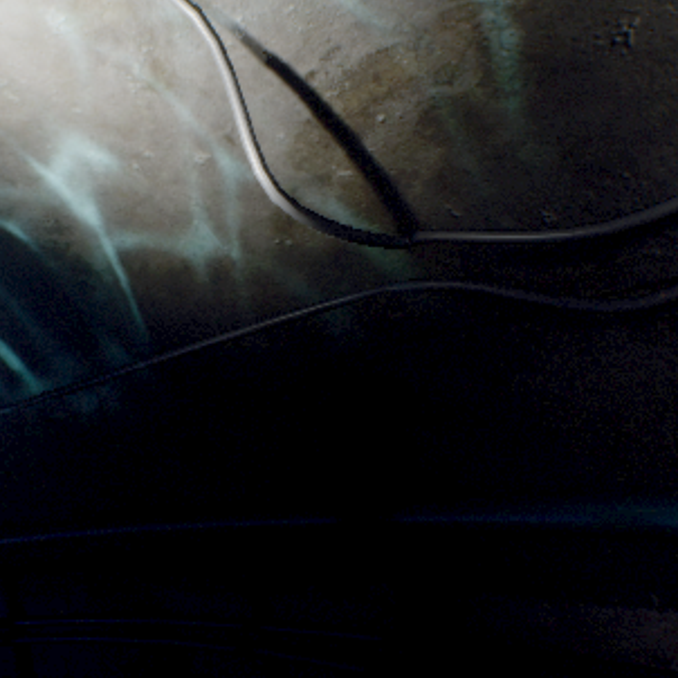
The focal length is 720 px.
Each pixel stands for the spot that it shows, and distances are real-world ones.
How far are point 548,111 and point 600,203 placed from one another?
289mm

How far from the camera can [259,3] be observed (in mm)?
2113

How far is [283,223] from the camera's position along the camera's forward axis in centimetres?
272

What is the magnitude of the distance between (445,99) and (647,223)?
0.65m

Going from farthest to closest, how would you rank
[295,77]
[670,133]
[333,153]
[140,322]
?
[140,322] → [333,153] → [295,77] → [670,133]

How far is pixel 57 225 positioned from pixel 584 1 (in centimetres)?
232

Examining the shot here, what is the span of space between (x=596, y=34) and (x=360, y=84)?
0.65 m

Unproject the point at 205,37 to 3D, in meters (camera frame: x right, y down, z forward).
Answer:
(-0.42, -0.94, 2.14)

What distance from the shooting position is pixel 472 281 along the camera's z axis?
237 centimetres

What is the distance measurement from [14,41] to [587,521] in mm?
2460

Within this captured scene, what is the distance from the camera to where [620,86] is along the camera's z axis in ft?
6.33

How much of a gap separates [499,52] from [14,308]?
2.74 meters

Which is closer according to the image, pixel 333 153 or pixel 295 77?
pixel 295 77

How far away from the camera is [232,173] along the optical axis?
105 inches

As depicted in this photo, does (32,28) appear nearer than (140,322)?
Yes

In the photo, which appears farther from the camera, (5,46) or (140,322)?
(140,322)

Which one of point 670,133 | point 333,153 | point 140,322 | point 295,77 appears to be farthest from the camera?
point 140,322

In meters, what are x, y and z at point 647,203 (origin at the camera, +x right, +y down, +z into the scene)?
(0.78, -0.36, 2.04)

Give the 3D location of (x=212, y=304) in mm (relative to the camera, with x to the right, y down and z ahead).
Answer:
(-573, -159, 3082)

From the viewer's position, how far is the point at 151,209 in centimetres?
291

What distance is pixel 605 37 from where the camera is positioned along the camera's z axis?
6.15 feet

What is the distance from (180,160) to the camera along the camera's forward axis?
2.70 metres

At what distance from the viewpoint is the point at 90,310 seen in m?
3.43
